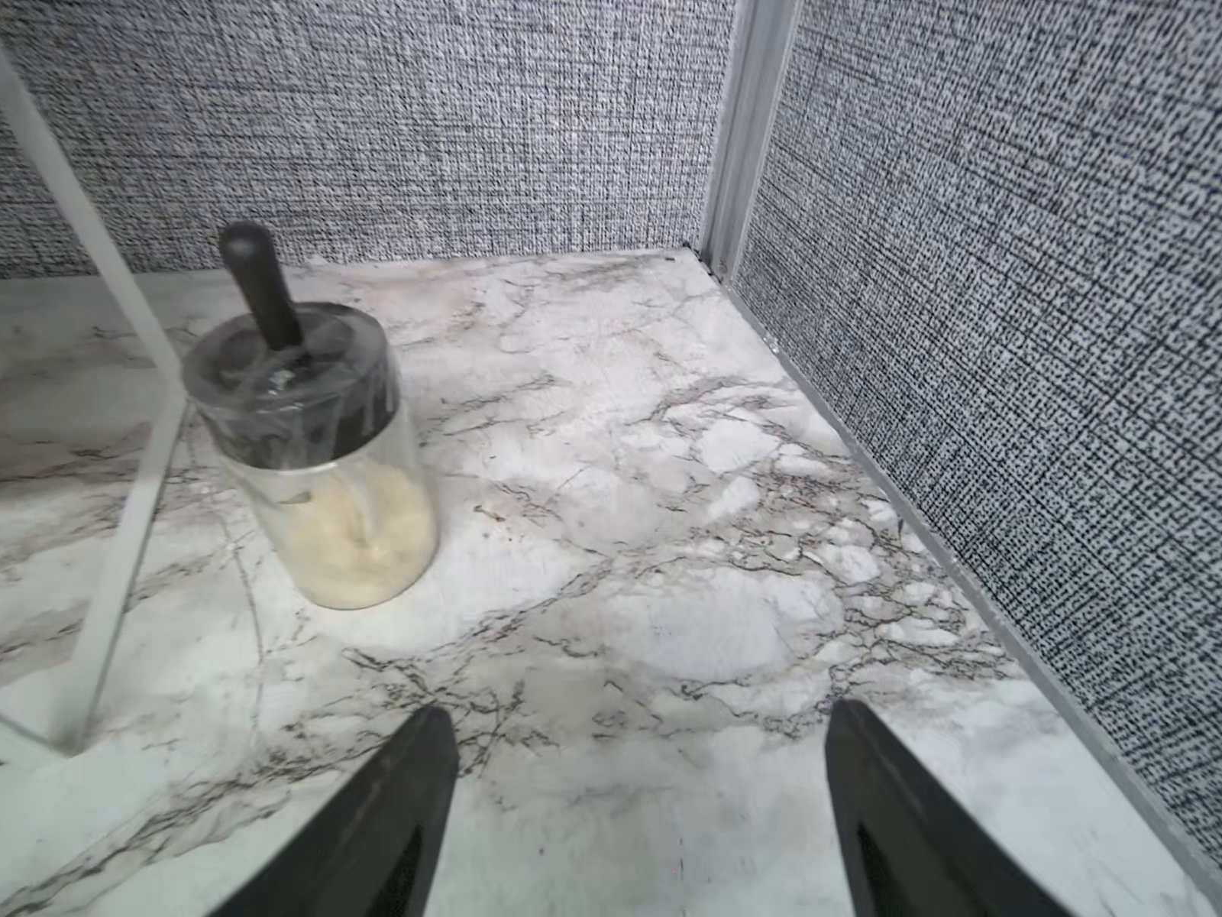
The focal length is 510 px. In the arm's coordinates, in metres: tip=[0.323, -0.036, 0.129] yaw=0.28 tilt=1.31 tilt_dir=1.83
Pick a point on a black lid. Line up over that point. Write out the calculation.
Black lid: pixel (305, 435)
Where the gripper would land: (609, 887)
Offset right in the image: about -0.110 m
Offset up in the image: about 0.089 m
Image right, in the arm's axes = (cos(yaw), sin(yaw)) = (cos(0.28), sin(0.28)) = (0.961, 0.276)
Image up, in the arm's axes = (-sin(yaw), cos(yaw)) = (-0.276, 0.961)
Move = offset right * image right + offset up * image up = -0.110 * (0.961, 0.276) + 0.089 * (-0.276, 0.961) = (-0.130, 0.055) m
Goal = tip + move = (0.323, -0.036) + (-0.130, 0.055) = (0.193, 0.019) m
Length of the move = sqrt((-0.130)^2 + 0.055^2) = 0.141 m
Lined up before the move (within 0.02 m)? 0.141 >= 0.02, so no
